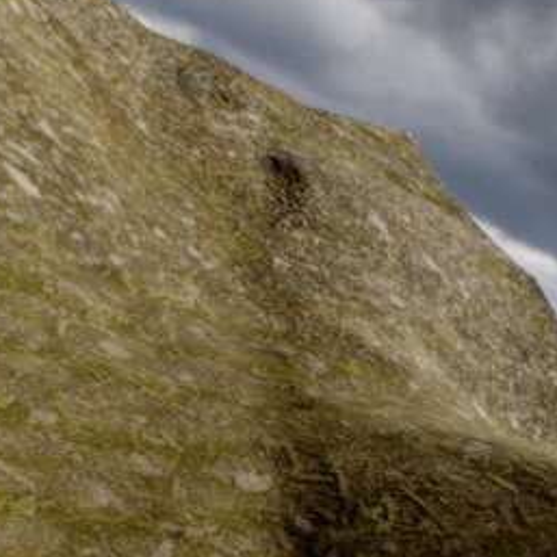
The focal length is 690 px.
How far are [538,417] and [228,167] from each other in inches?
980

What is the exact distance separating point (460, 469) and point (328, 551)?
5.45m

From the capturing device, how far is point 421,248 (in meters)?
47.7

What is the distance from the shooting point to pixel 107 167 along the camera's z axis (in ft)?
112

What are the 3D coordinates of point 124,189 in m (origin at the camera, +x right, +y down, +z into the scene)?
(-6.99, -3.74, 34.09)

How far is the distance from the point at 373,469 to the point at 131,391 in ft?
26.8

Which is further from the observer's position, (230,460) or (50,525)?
(230,460)

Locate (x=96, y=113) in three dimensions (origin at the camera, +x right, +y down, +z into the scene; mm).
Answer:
(-9199, -7964, 38797)

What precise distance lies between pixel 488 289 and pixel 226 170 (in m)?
21.1

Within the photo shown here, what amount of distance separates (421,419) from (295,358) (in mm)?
6413

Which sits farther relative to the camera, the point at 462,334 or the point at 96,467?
the point at 462,334

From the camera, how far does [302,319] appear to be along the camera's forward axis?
3211 centimetres

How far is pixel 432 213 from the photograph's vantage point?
6191cm

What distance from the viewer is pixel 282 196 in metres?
44.0

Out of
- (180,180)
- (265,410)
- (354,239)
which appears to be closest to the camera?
(265,410)

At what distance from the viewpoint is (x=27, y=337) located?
857 inches

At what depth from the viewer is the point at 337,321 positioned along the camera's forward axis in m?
32.7

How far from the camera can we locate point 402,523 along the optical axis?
1839cm

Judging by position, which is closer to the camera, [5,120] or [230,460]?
[230,460]

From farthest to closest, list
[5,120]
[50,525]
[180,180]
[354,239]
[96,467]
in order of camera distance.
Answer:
[354,239] > [180,180] > [5,120] > [96,467] > [50,525]

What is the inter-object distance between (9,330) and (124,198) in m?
12.8

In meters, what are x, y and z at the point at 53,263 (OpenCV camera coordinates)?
(-7.83, -0.29, 25.47)

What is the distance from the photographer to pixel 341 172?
5057 centimetres
